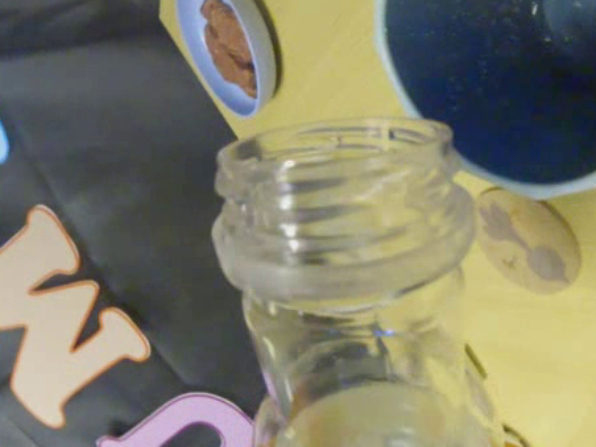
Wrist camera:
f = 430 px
Q: What's the depth of pixel [179, 96] in this frame? Tell me briefly.
A: The depth is 774 mm.
Q: Is pixel [231, 41] in excess of 800 mm from the lens?
A: no
Q: What distance separates pixel [558, 309] from the camera? Tell me briefly.
A: That's 245 mm.
Q: From the camera's point of view, is pixel [108, 245] more than 300 mm away?
A: yes
Q: Could you check if pixel [118, 446] is closer to the camera than 300 mm?
A: no
Q: So how far is pixel [27, 277] from pixel [558, 309]? Tell me briefly.
A: Around 807 mm, point to point.
